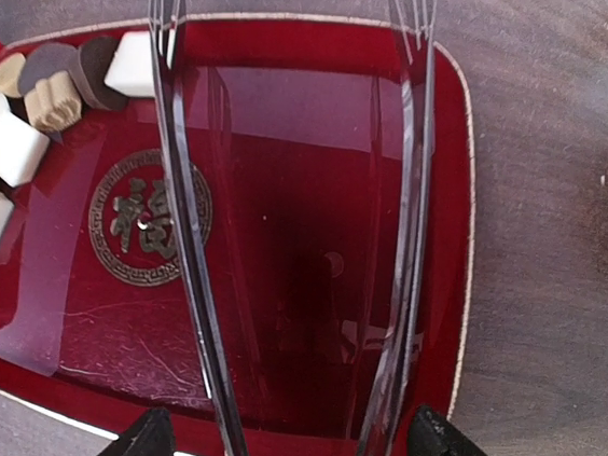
Q: By how much, and which way, is the chocolate located at [88, 67] off to the side of the gripper?
A: For the fingers to line up with the chocolate located at [88, 67], the hand should shift 3.2 inches left.
Q: Estimate how much forward motion is left before the fingertips come level with the chocolate located at [88, 67].
A: Along the tool axis, the chocolate located at [88, 67] sits beyond the tool tip by 3.2 inches.
